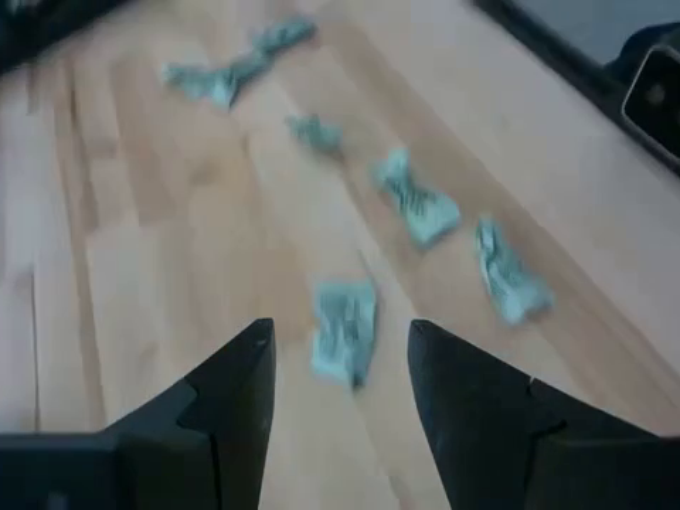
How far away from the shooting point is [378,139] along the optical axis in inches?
11.20

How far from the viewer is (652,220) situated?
0.221 metres

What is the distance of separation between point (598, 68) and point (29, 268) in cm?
38.4

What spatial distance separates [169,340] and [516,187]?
0.675 ft

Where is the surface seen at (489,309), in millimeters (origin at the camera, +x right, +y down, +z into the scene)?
(69, 25, 219)

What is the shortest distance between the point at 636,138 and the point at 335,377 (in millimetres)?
192

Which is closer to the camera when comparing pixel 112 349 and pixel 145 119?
pixel 112 349

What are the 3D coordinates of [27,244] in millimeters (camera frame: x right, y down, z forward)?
(-232, -8, 321)

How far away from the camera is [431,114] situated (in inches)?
11.17

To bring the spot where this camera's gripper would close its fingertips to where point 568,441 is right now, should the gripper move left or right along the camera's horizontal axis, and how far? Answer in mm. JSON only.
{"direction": "right", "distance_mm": 27}

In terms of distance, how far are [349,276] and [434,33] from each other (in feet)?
0.609

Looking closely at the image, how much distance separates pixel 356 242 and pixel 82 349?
6.97 inches

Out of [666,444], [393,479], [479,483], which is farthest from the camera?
[393,479]

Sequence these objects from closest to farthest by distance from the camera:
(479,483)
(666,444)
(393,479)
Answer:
(666,444) < (479,483) < (393,479)

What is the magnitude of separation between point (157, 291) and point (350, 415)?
141 mm

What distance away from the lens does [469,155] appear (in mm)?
263

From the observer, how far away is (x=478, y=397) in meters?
0.074

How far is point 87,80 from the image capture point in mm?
404

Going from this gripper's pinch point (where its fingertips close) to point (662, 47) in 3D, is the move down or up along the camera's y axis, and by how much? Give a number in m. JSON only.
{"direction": "up", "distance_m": 0.108}

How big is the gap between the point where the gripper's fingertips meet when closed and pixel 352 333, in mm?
117

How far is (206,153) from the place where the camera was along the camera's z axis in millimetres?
318

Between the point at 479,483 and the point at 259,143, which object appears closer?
the point at 479,483

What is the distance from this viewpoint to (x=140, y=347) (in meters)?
0.256

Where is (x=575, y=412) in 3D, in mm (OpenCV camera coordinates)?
(32, 22, 66)

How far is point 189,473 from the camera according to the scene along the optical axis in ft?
0.156

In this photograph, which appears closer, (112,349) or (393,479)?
(393,479)

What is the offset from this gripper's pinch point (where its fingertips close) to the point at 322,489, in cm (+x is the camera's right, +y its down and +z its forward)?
(-0.9, 8.2, 8.9)
